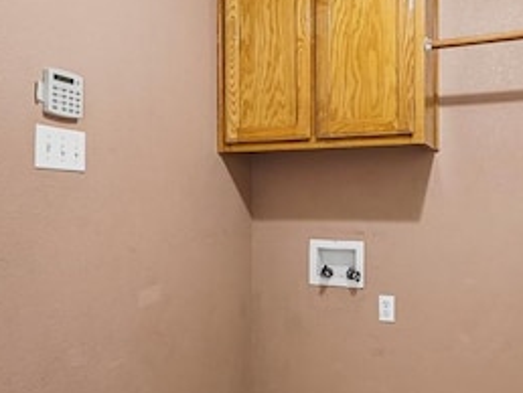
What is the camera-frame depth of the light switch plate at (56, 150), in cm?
141.3
